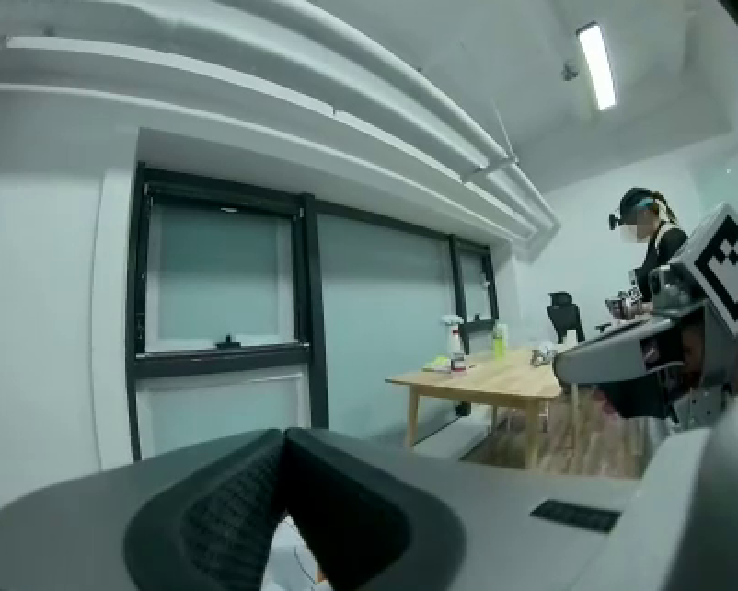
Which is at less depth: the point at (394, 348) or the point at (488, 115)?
Of the two, the point at (394, 348) and the point at (488, 115), the one nearest the camera is the point at (394, 348).
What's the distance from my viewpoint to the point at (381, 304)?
In this image, the depth of the point at (381, 304) is roughly 1.91 metres.
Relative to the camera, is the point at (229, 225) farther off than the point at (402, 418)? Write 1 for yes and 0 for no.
0
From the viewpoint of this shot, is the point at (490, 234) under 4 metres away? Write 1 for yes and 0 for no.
1
